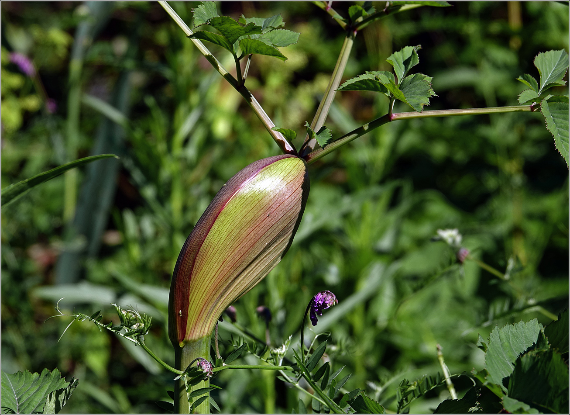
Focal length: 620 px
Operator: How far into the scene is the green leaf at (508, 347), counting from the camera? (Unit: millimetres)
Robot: 351
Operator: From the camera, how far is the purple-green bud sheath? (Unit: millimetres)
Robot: 340
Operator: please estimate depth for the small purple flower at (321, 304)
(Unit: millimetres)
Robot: 364
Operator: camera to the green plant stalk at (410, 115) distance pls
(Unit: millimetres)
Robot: 343
